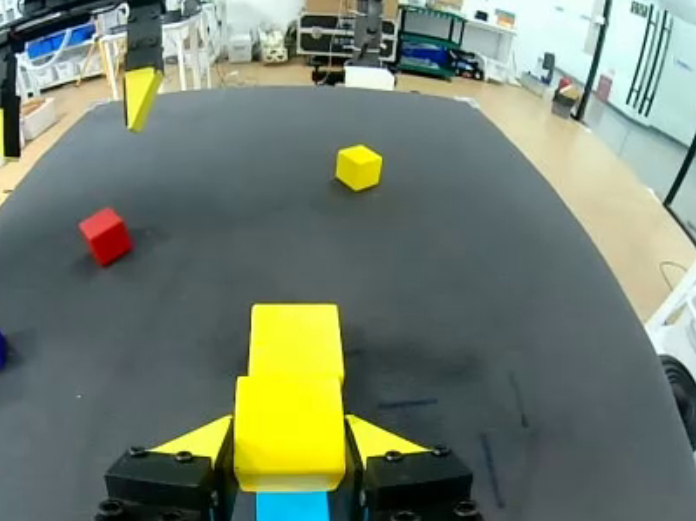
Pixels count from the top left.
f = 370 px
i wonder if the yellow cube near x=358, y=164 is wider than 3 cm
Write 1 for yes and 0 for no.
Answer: 1
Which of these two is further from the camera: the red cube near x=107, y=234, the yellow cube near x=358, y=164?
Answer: The yellow cube is the farther one.
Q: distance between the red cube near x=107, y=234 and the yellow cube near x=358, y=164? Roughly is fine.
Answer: They're about 0.22 m apart.
